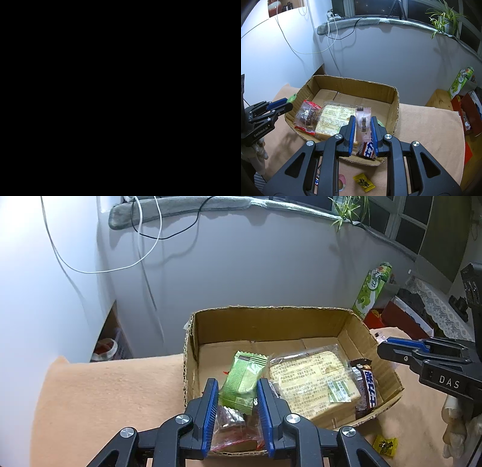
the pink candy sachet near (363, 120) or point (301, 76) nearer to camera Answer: The pink candy sachet near (363, 120).
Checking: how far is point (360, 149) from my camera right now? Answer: Point (360, 149) sits about 159 millimetres away.
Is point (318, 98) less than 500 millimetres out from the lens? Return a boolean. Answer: True
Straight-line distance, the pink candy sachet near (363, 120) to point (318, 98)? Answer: Just about 219 millimetres.
